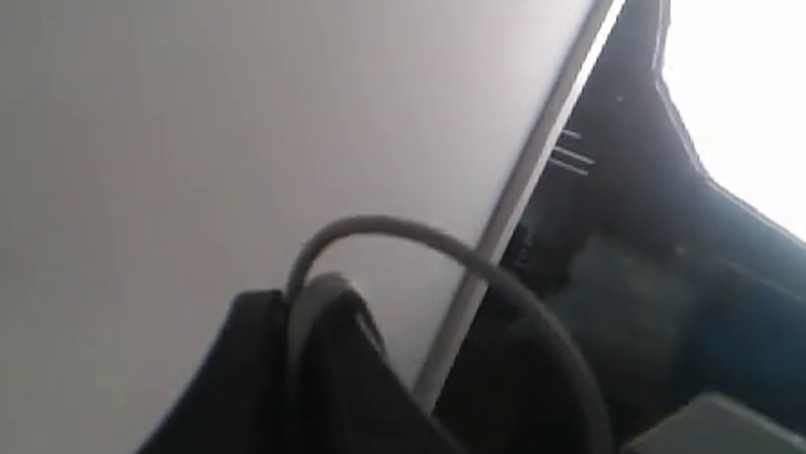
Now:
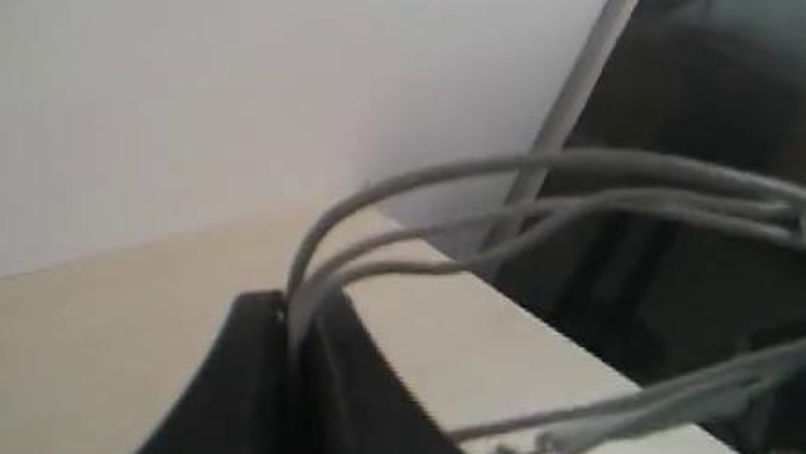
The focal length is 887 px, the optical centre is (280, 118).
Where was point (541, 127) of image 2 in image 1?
hidden
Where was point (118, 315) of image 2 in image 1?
out of view
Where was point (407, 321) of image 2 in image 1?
out of view
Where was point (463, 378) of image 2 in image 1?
out of view
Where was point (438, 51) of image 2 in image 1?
hidden
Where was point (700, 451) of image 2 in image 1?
out of view
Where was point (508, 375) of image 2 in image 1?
out of view
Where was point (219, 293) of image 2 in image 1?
out of view
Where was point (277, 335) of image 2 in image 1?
on the gripper
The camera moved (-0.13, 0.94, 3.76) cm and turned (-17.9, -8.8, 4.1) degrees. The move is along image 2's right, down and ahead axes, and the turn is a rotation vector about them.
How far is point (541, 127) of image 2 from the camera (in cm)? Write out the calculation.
Match in image 1: hidden, so can't triangulate
Depth by eye ≈ 147.9 cm
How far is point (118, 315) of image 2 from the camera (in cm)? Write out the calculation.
Match in image 1: out of view, so can't triangulate
Depth by eye ≈ 71.0 cm
